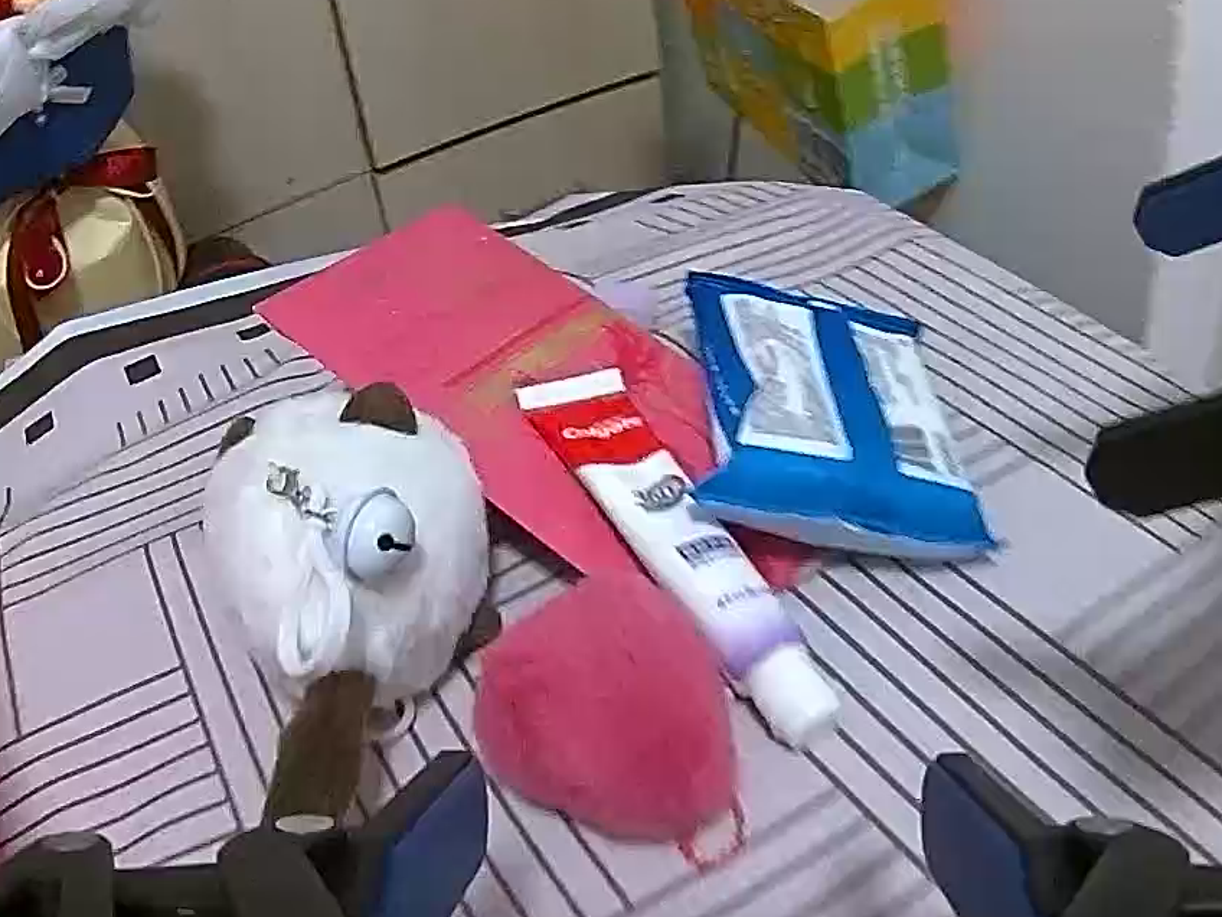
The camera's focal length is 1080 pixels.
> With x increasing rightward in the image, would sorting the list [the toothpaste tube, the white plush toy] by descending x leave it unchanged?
yes
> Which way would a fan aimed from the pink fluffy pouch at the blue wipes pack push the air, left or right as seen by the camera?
right
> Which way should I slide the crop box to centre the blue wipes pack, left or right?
right
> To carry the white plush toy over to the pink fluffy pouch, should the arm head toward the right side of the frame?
yes
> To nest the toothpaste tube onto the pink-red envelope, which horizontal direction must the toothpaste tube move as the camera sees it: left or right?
left
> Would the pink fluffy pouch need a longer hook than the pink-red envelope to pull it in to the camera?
no
